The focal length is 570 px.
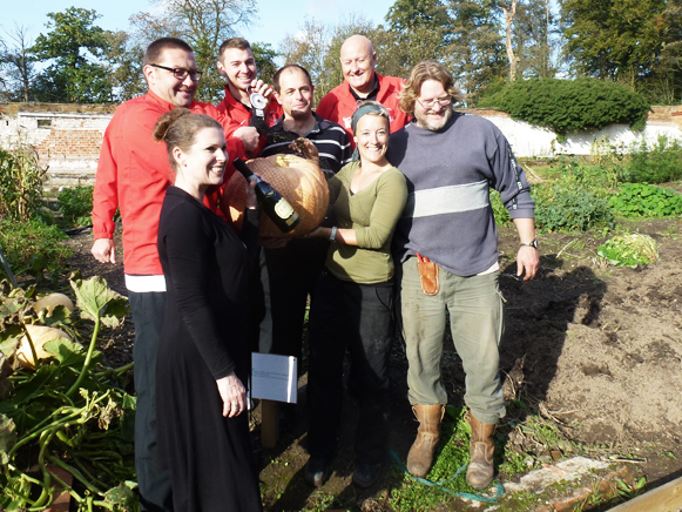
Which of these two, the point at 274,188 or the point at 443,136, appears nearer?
the point at 274,188

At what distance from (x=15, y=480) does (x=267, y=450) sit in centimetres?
125

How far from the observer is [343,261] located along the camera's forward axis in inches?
110

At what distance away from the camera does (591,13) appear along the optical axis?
35107 mm

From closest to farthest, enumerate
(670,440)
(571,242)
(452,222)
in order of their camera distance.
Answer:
(452,222)
(670,440)
(571,242)

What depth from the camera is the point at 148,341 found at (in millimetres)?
2291

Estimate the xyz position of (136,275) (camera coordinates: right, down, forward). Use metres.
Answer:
(-0.83, 0.08, 2.31)

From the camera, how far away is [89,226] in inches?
369

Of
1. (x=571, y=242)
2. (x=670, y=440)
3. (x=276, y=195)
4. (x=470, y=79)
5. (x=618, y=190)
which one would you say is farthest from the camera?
(x=470, y=79)

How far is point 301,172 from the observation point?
2433mm

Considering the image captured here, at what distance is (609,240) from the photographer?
709cm

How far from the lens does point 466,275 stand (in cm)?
281

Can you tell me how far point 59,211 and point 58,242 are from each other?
4.57 m

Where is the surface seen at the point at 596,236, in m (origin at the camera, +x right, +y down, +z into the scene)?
(3.45, -0.26, 7.62)

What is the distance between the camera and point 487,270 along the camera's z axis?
2.82 meters

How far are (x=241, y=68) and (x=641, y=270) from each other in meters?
4.88

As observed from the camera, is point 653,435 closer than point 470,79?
Yes

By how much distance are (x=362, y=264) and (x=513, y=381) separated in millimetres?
1635

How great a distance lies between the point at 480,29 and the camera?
1522 inches

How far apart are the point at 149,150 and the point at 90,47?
42.9 metres

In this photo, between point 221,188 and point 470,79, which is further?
point 470,79

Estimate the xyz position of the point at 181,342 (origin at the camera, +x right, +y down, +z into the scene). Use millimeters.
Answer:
(-543, 294, 1935)

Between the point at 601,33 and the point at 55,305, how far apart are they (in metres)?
37.5
